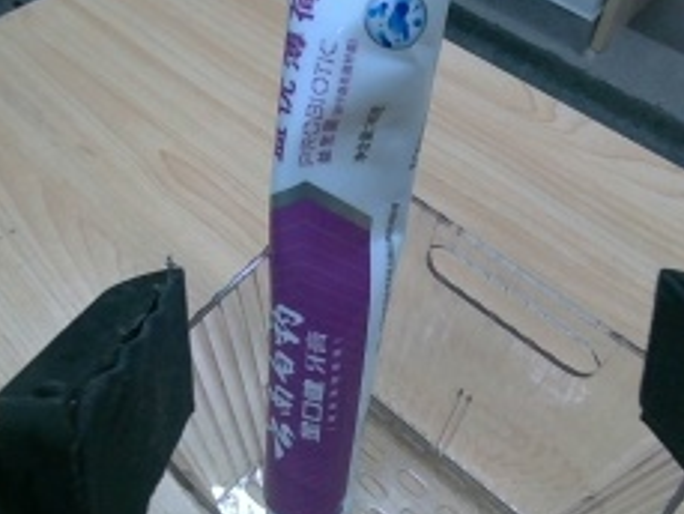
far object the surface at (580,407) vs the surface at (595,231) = The surface at (595,231)
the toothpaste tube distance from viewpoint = 0.165 m
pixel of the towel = Towel not found
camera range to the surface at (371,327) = 0.176 m
